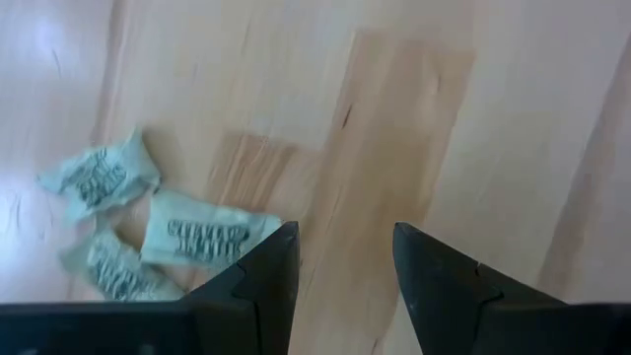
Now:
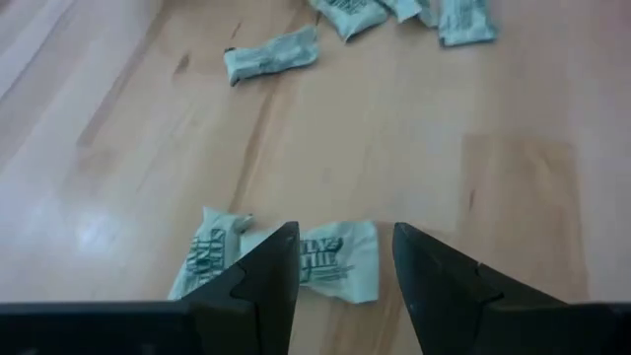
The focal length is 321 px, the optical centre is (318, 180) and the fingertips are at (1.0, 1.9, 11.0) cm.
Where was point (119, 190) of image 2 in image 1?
out of view
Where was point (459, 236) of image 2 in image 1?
[326, 155]
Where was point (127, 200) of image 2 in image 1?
out of view
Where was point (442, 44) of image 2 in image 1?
out of view
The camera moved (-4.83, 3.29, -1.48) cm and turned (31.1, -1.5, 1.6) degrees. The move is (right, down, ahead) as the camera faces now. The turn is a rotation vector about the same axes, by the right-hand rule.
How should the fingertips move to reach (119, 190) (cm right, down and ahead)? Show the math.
In image 1: out of view, so can't triangulate
Depth by eye: about 16.7 cm
Right of the camera: about -10.5 cm
Down from the camera: about 0.6 cm
From the fingertips = (right, down, depth) - fingertips = (-10.5, 0.6, 16.7) - (1.0, 1.9, 11.0) = (-11.5, -1.3, 5.7) cm
If I closed now, would that point be between the fingertips? no
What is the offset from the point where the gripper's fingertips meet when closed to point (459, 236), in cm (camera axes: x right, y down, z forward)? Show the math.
In image 1: (326, 155)
Lens distortion: small
With the camera's turn undone = (326, 155) rotated by (-31.1, 1.5, -1.6) degrees = (338, 341)
Shift in x = 338 - 459 = -121 px
Pixels from centre = 338 - 318 = 20 px
Depth = (focal length * move right - pixels from centre * move ahead) / shift = (321 * (-4.83) - 20 * (-1.48)) / (-121) = (-1550.43 - (-29.6)) / (-121) = -1520.83 / (-121) = 12.6 cm
Right of the camera = (x - centre x) * depth / focal length = (459 - 318) * 12.6 / 321 = 5.5 cm
Down from the camera = (y - centre y) * depth / focal length = (236 - 180) * 12.6 / 321 = 2.2 cm
From the fingertips = (right, down, depth) - fingertips = (5.5, 2.2, 12.6) - (1.0, 1.9, 11.0) = (4.5, 0.3, 1.6) cm
If I closed now, would that point be between the fingertips? maybe
